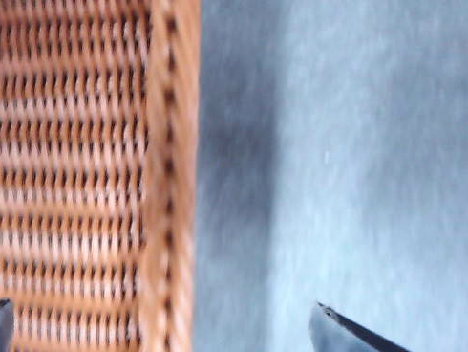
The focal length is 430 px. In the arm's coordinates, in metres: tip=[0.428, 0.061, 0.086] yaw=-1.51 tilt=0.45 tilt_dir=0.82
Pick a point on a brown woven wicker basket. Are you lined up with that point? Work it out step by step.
Brown woven wicker basket: at (28, 126)
Going straight down, the gripper lands at: (214, 279)
Offset right in the picture ≈ -0.090 m
Offset up in the picture ≈ 0.070 m
Picture right, in the arm's axes = (cos(yaw), sin(yaw)) = (cos(-1.51), sin(-1.51)) = (0.061, -0.998)
Picture up, in the arm's axes = (-sin(yaw), cos(yaw)) = (0.998, 0.061)
Move = offset right × picture right + offset up × picture up = -0.090 × (0.061, -0.998) + 0.070 × (0.998, 0.061) = (0.064, 0.094) m
Goal = tip + move = (0.428, 0.061) + (0.064, 0.094) = (0.492, 0.155) m
Length of the move = √(0.064² + 0.094²) = 0.114 m
Lined up (within 0.02 m)? 0.114 ≥ 0.02, so no
